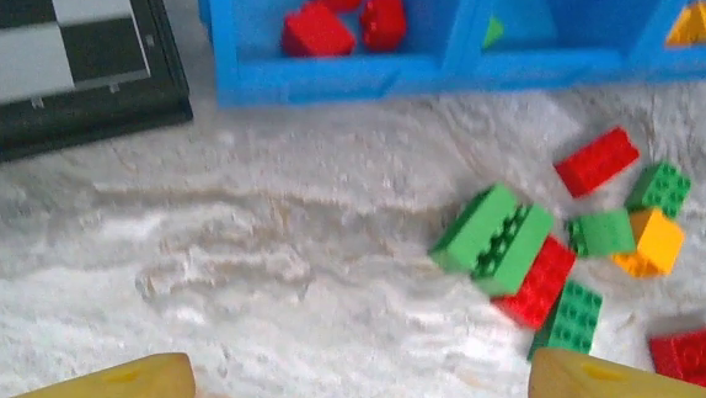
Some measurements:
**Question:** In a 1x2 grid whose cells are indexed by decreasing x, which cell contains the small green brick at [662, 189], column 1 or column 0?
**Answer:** column 0

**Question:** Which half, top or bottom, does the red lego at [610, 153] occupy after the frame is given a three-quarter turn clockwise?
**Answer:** top

